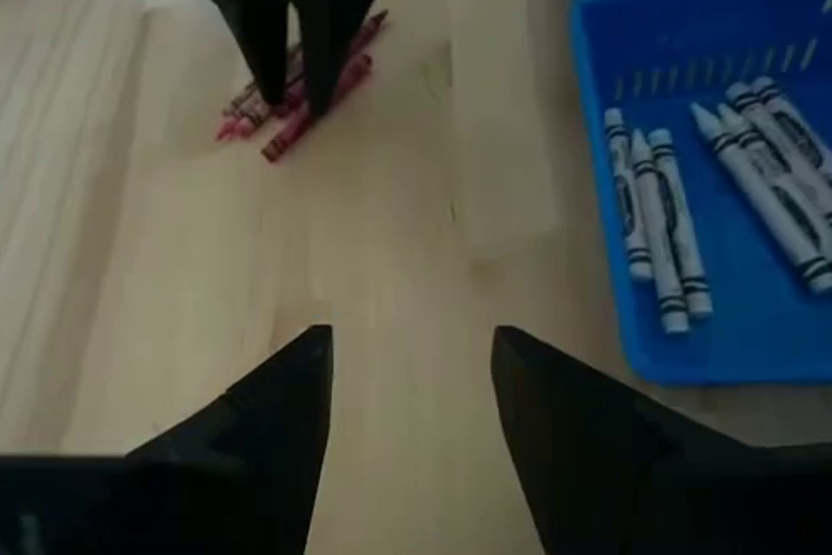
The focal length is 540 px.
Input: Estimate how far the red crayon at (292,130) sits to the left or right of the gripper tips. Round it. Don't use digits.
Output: left by five centimetres
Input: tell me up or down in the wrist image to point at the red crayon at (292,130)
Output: up
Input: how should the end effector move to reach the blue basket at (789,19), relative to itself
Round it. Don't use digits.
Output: right by fifteen centimetres / up by seven centimetres / forward by thirteen centimetres
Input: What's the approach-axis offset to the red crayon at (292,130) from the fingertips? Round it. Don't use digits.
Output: twenty-one centimetres
